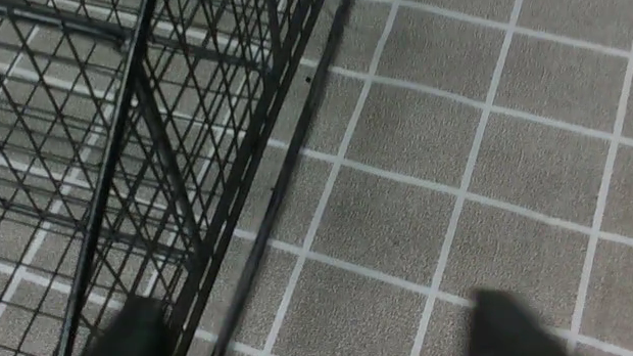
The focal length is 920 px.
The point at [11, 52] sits 40.3 cm from the camera.
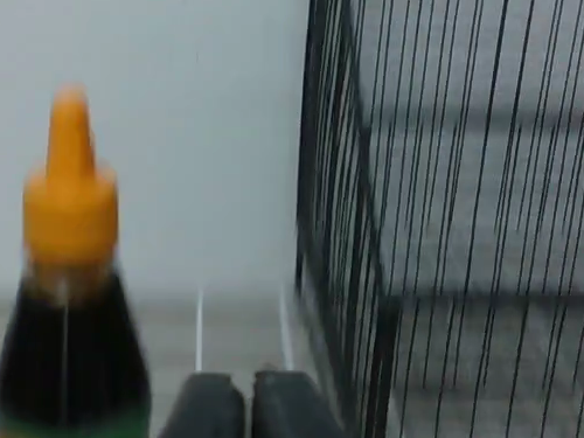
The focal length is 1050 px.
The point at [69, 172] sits 28.7 cm from the camera.
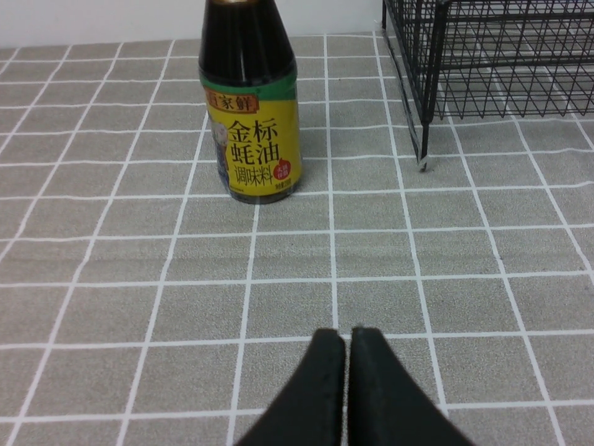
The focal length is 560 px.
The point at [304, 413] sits 8.1 cm from the camera.
